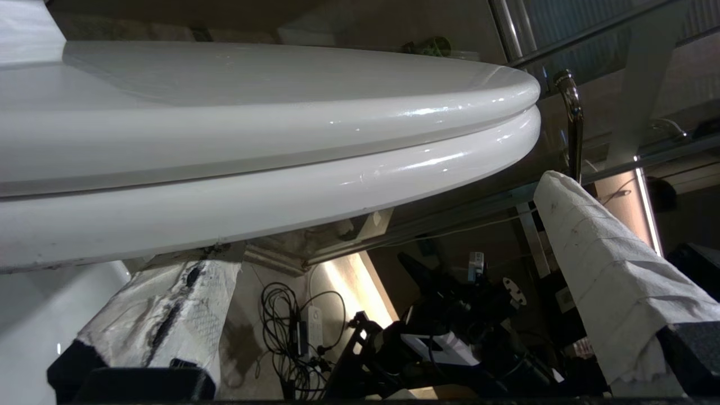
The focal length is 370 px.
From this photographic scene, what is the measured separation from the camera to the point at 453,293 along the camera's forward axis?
62.0 cm
